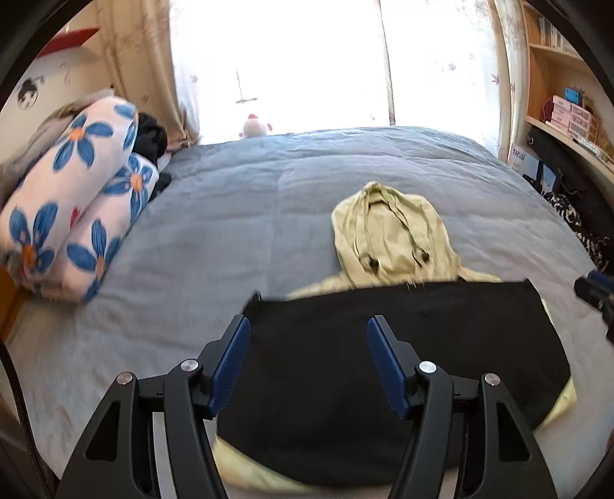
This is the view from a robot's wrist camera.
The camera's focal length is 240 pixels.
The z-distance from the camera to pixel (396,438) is 204 mm.
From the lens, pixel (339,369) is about 275 mm away.
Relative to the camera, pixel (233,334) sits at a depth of 96 mm.
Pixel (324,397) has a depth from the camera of 253 mm.
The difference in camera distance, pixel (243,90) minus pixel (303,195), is 410 mm.
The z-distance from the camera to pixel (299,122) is 1112 mm.
